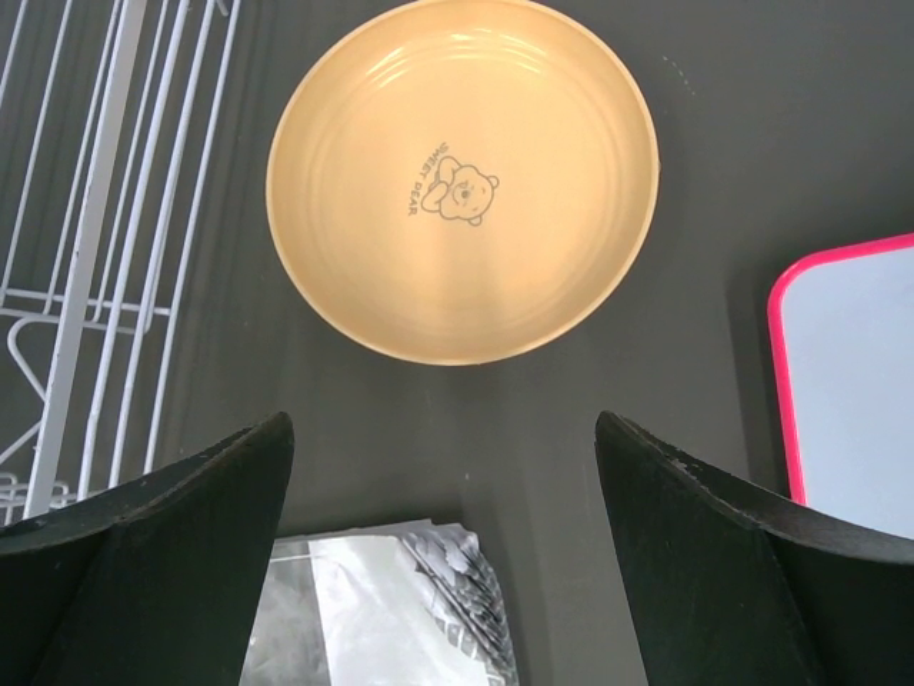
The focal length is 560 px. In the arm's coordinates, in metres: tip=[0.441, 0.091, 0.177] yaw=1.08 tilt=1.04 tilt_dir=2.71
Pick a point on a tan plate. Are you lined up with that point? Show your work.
Tan plate: pixel (464, 165)
Where the gripper would land if lowered vertically: (474, 432)
Gap right in the picture ~ -0.005 m
Gap up in the picture ~ 0.145 m
Picture right, in the arm's axes = (cos(yaw), sin(yaw)) = (cos(1.08), sin(1.08)) = (0.471, 0.882)
Picture up, in the arm's axes = (-sin(yaw), cos(yaw)) = (-0.882, 0.471)
Move = gap right * picture right + gap up * picture up = -0.005 * (0.471, 0.882) + 0.145 * (-0.882, 0.471) = (-0.130, 0.064) m
New position = tip + move = (0.441, 0.091) + (-0.130, 0.064) = (0.311, 0.155) m
Distance to move = sqrt((-0.130)**2 + 0.064**2) = 0.145 m
Lined up (within 0.02 m)? 0.145 >= 0.02, so no
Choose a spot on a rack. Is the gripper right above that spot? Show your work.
Rack: pixel (100, 243)
Where the gripper would land if lowered vertically: (474, 432)
Gap right in the picture ~ -0.220 m
Gap up in the picture ~ 0.109 m
Picture right, in the arm's axes = (cos(yaw), sin(yaw)) = (cos(1.08), sin(1.08)) = (0.471, 0.882)
Picture up, in the arm's axes = (-sin(yaw), cos(yaw)) = (-0.882, 0.471)
Move = gap right * picture right + gap up * picture up = -0.220 * (0.471, 0.882) + 0.109 * (-0.882, 0.471) = (-0.200, -0.143) m
New position = tip + move = (0.441, 0.091) + (-0.200, -0.143) = (0.241, -0.052) m
Distance to move = sqrt((-0.200)**2 + (-0.143)**2) = 0.246 m
Lined up (within 0.02 m)? 0.246 >= 0.02, so no
